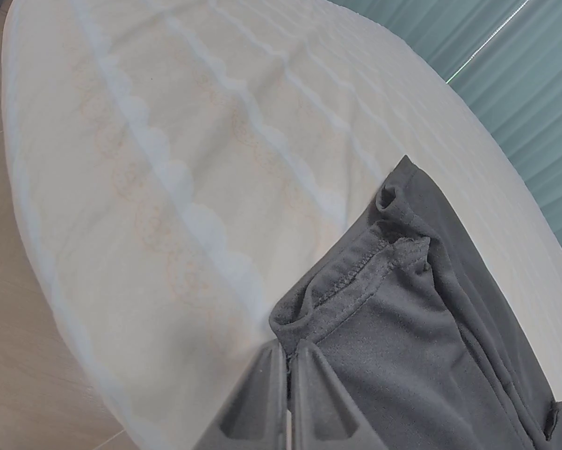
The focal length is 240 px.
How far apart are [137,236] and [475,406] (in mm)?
257

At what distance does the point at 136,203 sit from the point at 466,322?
24.3 cm

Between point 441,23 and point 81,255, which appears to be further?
point 441,23

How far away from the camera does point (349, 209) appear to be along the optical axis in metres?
0.16

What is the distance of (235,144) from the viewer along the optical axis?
141 millimetres

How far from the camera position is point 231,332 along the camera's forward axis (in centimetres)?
9.5

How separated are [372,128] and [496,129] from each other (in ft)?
5.06

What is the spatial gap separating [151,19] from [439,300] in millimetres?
341

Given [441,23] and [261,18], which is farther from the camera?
[441,23]

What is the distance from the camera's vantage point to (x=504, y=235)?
0.30 metres

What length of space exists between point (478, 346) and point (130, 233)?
0.26 metres

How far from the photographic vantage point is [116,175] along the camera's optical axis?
0.334ft

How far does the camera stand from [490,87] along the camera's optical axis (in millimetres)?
1006

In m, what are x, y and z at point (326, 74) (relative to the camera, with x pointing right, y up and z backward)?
(0.051, 0.171, -0.247)

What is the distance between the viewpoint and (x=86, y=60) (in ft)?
0.39

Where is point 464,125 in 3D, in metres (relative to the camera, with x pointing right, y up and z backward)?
(0.509, 0.274, -0.540)

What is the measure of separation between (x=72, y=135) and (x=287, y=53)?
0.23 m

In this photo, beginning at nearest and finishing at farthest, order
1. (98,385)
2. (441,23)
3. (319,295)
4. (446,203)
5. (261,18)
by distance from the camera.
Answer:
(98,385) → (319,295) → (446,203) → (261,18) → (441,23)

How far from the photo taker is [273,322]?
0.10 meters

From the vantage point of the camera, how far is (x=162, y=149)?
0.12m

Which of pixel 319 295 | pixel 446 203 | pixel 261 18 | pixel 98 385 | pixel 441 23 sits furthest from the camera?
pixel 441 23

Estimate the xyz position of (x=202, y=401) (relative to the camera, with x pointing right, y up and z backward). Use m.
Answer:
(-0.032, -0.071, -0.083)
